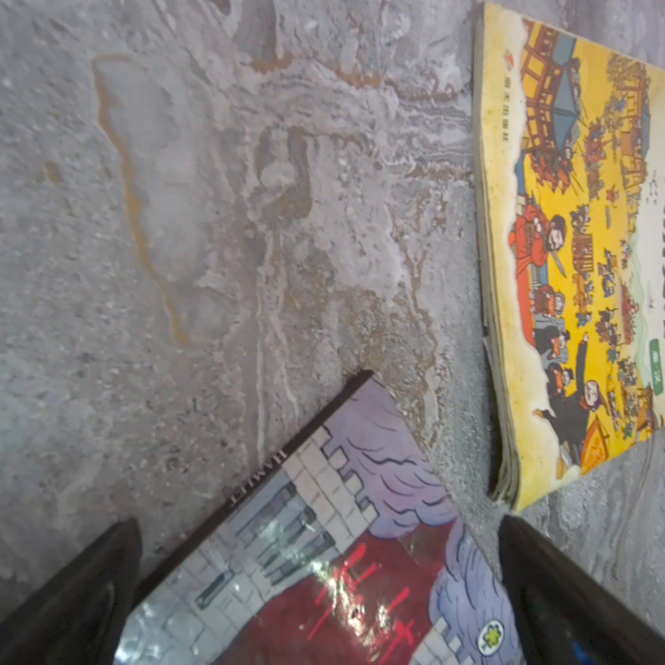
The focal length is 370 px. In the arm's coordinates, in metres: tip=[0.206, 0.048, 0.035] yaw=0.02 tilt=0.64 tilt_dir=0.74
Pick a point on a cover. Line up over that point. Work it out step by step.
Cover: at (336, 566)
Where the gripper would land: (282, 495)
Offset right in the image ~ 0.018 m
Offset up in the image ~ -0.027 m
Image right, in the arm's axes = (cos(yaw), sin(yaw)) = (cos(0.02), sin(0.02)) = (1.000, 0.020)
Image up, in the arm's axes = (-sin(yaw), cos(yaw)) = (-0.020, 1.000)
Move = offset right * image right + offset up * image up = 0.018 * (1.000, 0.020) + (-0.027) * (-0.020, 1.000) = (0.019, -0.027) m
Goal = tip + move = (0.206, 0.048) + (0.019, -0.027) = (0.225, 0.021) m
Distance to move = sqrt(0.019**2 + (-0.027)**2) = 0.033 m
Lined up before the move (within 0.02 m)? 0.033 >= 0.02, so no
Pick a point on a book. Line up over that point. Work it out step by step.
Book: at (598, 130)
Where the gripper would land: (282, 495)
Offset right in the image ~ 0.170 m
Offset up in the image ~ 0.135 m
Image right, in the arm's axes = (cos(yaw), sin(yaw)) = (cos(0.02), sin(0.02)) = (1.000, 0.020)
Image up, in the arm's axes = (-sin(yaw), cos(yaw)) = (-0.020, 1.000)
Move = offset right * image right + offset up * image up = 0.170 * (1.000, 0.020) + 0.135 * (-0.020, 1.000) = (0.167, 0.138) m
Goal = tip + move = (0.206, 0.048) + (0.167, 0.138) = (0.373, 0.186) m
Distance to move = sqrt(0.167**2 + 0.138**2) = 0.217 m
Lined up before the move (within 0.02 m)? 0.217 >= 0.02, so no
